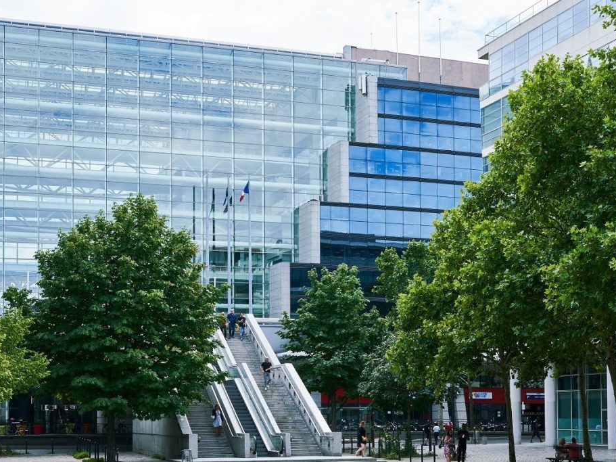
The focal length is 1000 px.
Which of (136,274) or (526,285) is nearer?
(526,285)

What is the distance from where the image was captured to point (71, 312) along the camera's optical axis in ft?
121

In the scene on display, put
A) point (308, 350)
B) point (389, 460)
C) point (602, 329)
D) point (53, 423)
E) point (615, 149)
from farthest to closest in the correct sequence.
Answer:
point (53, 423), point (308, 350), point (389, 460), point (602, 329), point (615, 149)

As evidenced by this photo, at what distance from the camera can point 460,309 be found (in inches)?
1306

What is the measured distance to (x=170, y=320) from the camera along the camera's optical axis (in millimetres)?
37645

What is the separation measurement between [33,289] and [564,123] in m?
59.7

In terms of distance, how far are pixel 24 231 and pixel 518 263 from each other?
5820cm

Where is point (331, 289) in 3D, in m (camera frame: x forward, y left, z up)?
(54.42, -1.29, -3.16)

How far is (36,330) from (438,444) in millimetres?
27990

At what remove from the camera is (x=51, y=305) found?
3705 cm

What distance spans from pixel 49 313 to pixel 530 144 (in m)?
19.6

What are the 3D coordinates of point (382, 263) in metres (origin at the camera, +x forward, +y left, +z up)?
(61.45, -4.56, -1.99)

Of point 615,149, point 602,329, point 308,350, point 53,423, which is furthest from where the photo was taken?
point 53,423

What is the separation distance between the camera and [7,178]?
79.2 meters

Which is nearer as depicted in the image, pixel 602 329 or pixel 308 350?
pixel 602 329

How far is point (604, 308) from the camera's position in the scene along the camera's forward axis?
23058 millimetres

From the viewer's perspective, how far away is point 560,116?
2670cm

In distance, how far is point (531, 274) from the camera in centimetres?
2755

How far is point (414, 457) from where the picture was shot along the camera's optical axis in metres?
43.4

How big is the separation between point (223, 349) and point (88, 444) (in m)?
8.07

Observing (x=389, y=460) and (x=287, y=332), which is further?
(x=287, y=332)

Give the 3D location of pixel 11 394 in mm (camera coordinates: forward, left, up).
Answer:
(37127, 11043, -6088)

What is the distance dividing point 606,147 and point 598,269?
9.45 feet
